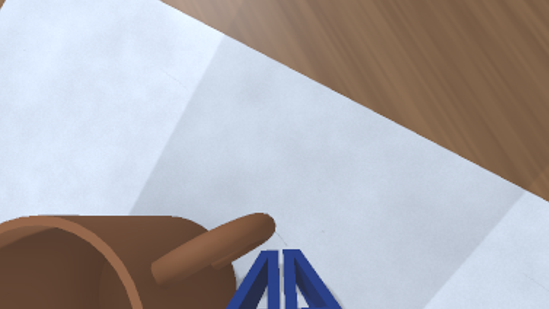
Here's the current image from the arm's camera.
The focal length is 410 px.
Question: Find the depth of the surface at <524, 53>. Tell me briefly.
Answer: Approximately 18.6 cm.

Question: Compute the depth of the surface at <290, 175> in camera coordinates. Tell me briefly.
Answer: Around 19.9 cm.

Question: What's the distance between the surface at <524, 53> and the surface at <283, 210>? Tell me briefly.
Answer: Around 13.2 cm, point to point.

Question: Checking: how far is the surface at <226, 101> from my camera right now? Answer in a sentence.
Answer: The depth is 21.2 cm.

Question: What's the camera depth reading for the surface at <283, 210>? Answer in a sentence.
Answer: The depth is 19.8 cm.

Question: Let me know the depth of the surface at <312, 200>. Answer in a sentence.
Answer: I'd estimate 19.5 cm.

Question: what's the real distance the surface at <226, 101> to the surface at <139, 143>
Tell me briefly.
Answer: Close to 5.2 cm.

